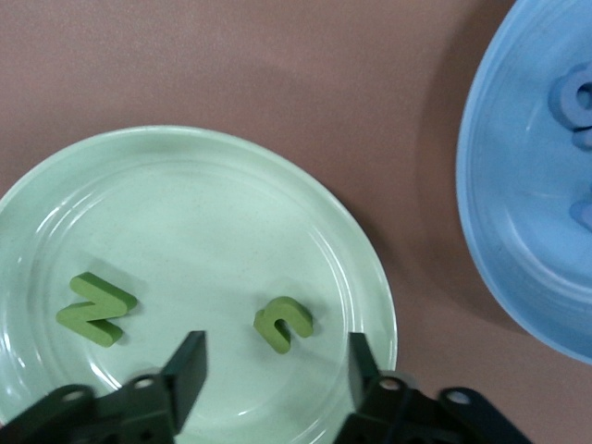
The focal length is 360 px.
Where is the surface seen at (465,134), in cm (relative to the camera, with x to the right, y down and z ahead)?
(6.5, -3.6, 13.9)

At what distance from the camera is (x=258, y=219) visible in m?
0.171

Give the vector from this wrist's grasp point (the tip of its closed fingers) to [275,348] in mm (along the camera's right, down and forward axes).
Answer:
(-1, -2, 14)

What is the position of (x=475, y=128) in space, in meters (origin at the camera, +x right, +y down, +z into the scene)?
(0.072, -0.040, 0.145)

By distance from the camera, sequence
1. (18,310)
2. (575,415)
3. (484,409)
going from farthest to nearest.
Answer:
(575,415) → (18,310) → (484,409)

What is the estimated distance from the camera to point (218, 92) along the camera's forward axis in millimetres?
164

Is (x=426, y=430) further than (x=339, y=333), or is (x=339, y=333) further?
(x=339, y=333)

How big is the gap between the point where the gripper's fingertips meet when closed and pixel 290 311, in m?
0.024

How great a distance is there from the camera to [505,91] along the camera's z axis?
15.1 centimetres

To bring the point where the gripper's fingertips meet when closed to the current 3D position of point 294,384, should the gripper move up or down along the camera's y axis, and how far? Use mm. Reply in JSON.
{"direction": "down", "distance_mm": 22}

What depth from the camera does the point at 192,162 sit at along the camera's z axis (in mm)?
160

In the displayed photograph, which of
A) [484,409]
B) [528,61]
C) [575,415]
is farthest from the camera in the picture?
[575,415]

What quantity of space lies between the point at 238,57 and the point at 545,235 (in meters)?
0.165

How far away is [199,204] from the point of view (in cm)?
17.1

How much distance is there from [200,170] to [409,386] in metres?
0.122

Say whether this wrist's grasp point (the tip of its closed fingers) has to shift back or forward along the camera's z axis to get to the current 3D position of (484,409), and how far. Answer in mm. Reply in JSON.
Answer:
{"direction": "back", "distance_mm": 65}

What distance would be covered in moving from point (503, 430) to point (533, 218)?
0.110 m

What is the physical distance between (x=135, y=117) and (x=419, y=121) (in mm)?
133

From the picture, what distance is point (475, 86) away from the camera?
0.439 ft

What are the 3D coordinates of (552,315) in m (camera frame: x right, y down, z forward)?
(0.118, 0.042, 0.166)

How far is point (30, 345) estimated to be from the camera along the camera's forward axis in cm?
17.9

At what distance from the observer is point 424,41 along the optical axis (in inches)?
6.20

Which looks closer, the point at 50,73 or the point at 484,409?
the point at 484,409

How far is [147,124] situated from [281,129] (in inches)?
2.50

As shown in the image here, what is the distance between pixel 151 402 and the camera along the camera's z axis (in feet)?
0.336

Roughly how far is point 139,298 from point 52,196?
62 mm
